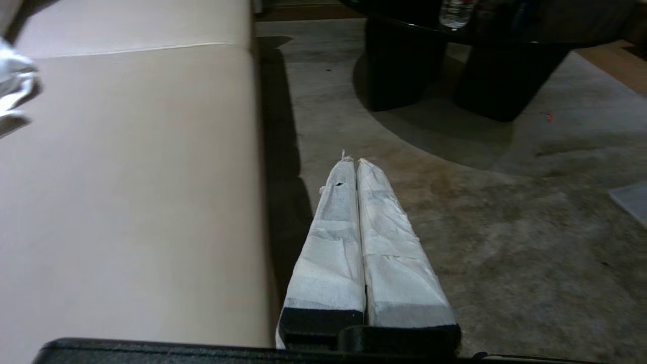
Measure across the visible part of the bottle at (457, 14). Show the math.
Actual size ≈ 7.0 cm
Endpoints: (440, 14), (471, 14)
Apparent size = 471 - 440 = 31 px
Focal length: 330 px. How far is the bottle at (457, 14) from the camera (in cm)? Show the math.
Depth = focal length × actual size / apparent size = 330 × 7.0 / 31 = 74.5 cm
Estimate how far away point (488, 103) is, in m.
1.241
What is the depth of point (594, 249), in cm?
88.1
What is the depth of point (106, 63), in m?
0.629
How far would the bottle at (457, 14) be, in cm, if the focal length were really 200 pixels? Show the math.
Depth = focal length × actual size / apparent size = 200 × 7.0 / 31 = 45.2 cm
